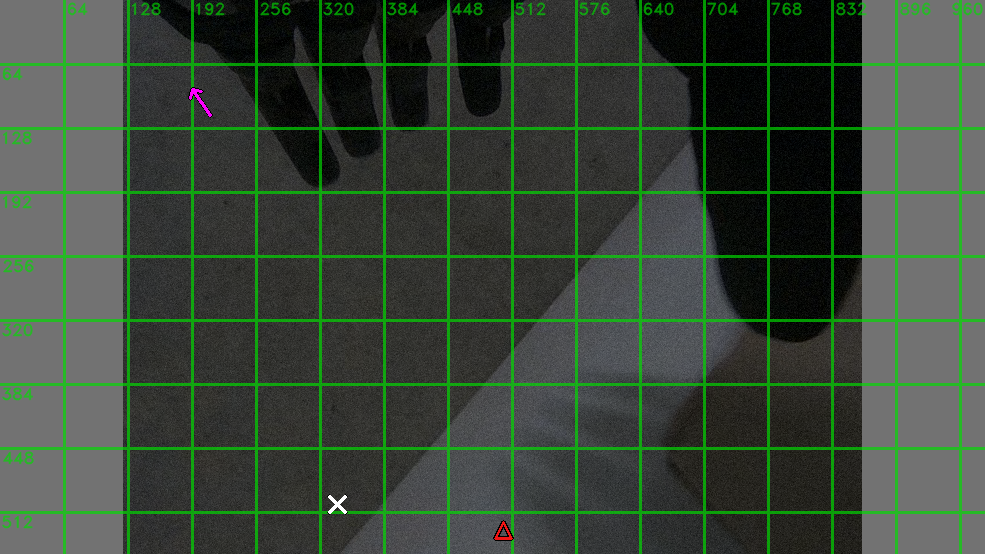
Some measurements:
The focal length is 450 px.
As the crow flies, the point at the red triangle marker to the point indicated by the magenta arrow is 49.5 cm.
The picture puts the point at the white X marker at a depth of 43.5 cm.
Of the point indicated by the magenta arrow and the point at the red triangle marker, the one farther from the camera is the point indicated by the magenta arrow.
